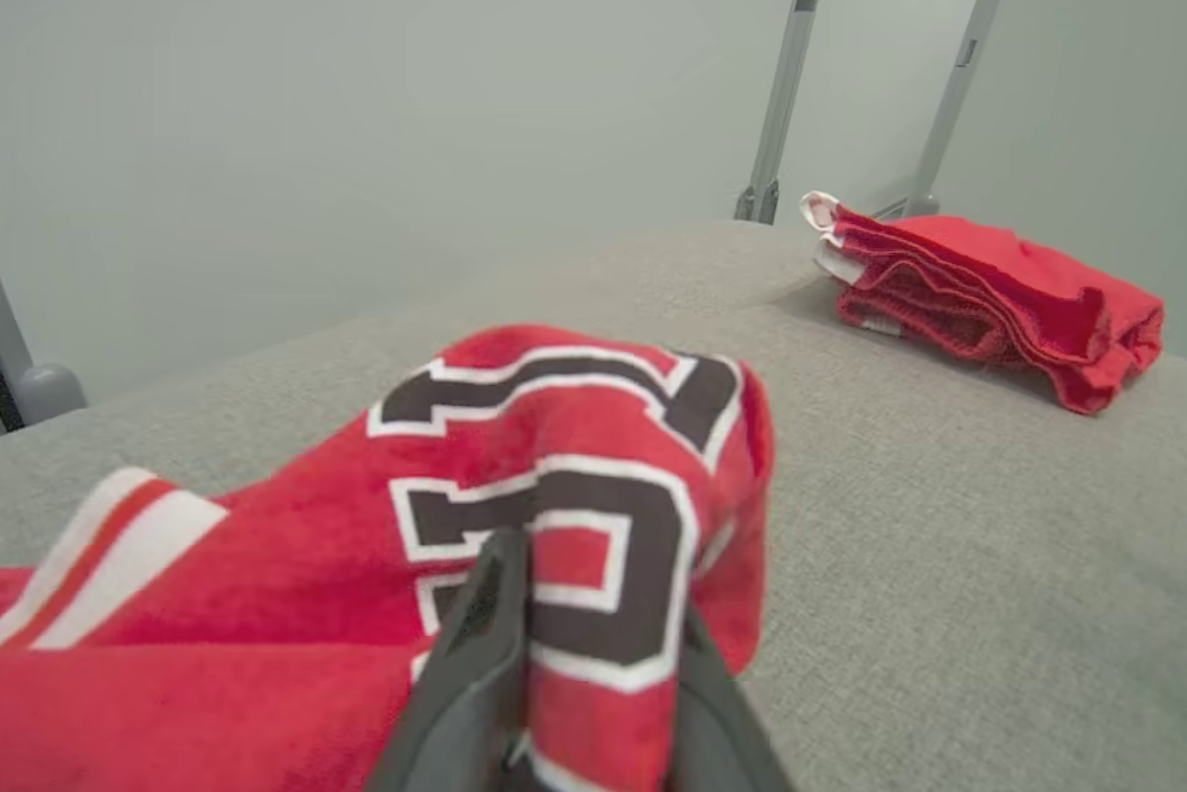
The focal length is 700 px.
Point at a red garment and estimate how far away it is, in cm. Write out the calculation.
Pixel: (982, 290)
Endpoints: (841, 242), (1152, 364)
Size in the image = √((1152 - 841)² + (364 - 242)²) = 334 px
Real size ≈ 16.0 cm
Depth = focal length × real size / size in the image = 700 × 16.0 / 334 = 33.5 cm
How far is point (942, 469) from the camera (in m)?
0.27
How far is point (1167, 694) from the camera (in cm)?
19.8
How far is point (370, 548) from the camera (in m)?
0.12
